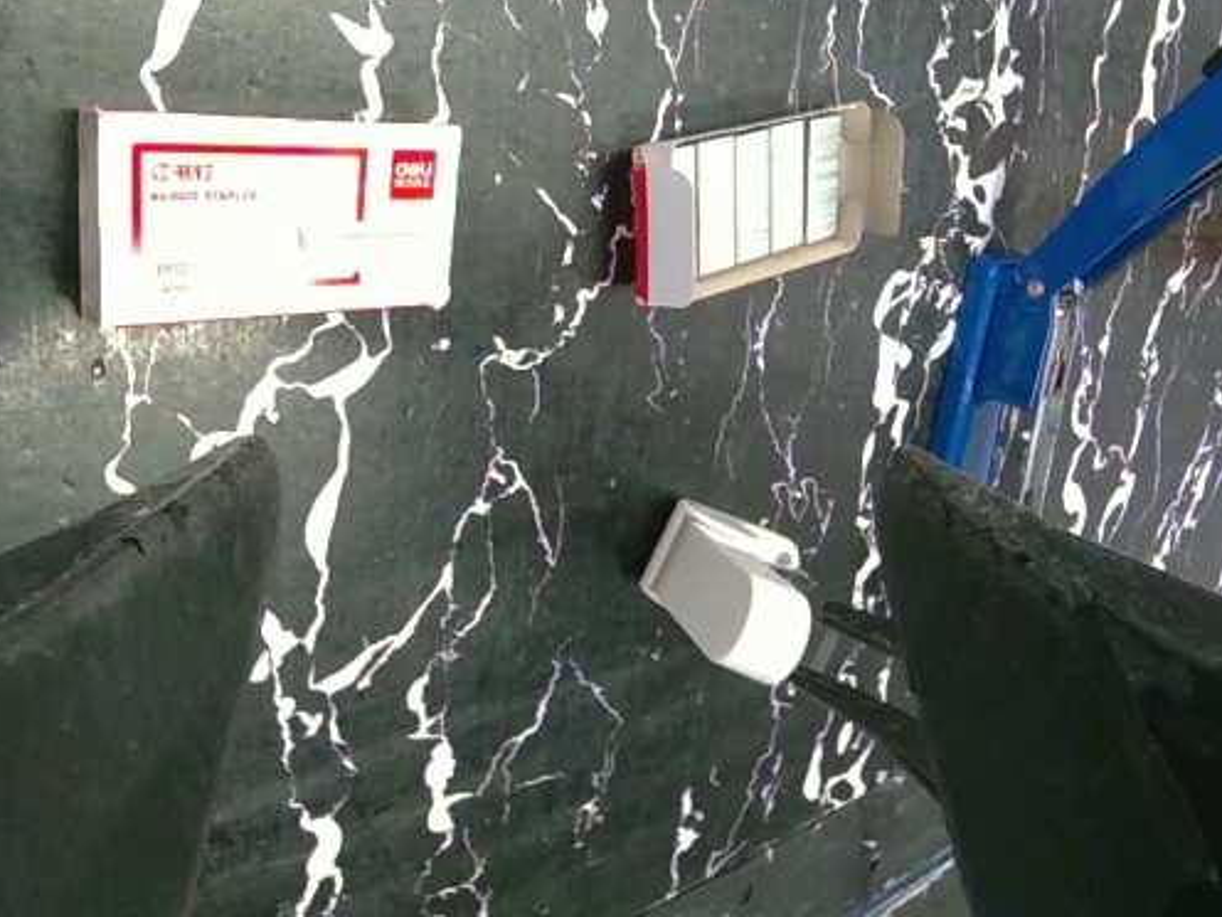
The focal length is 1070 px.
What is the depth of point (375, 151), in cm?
20.3
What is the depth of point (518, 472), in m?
0.268
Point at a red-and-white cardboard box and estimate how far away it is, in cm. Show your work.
Pixel: (259, 215)
Opposite edges: (82, 219), (454, 219)
Span in pixels = 454 - 82 = 372 px
Physical span ≈ 6.9 cm
Distance from the camera = focal length · physical span / span in pixels = 1070 · 6.9 / 372 = 19.8 cm
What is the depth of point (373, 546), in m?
0.248
